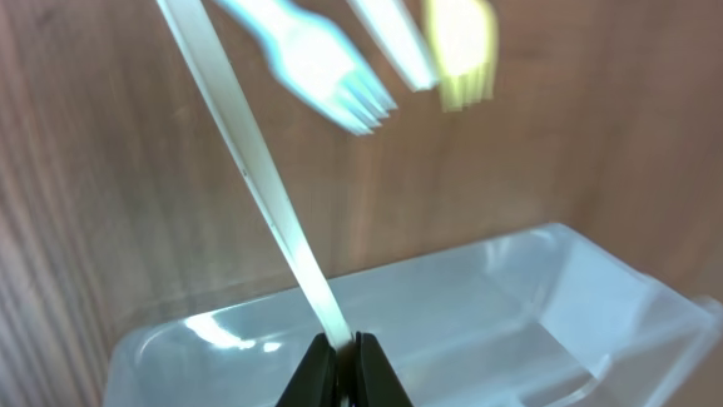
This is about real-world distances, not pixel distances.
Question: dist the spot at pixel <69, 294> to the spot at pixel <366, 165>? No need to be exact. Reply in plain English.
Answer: Straight line: 147 mm.

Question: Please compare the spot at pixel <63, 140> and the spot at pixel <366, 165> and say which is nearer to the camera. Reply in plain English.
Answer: The spot at pixel <63, 140> is in front.

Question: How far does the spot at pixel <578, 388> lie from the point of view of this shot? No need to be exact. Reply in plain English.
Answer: Estimated at 302 mm.

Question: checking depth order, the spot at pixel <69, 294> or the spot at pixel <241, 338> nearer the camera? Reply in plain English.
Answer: The closer one is the spot at pixel <69, 294>.

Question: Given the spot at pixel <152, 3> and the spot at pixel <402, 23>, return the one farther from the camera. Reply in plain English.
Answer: The spot at pixel <402, 23> is the farther one.

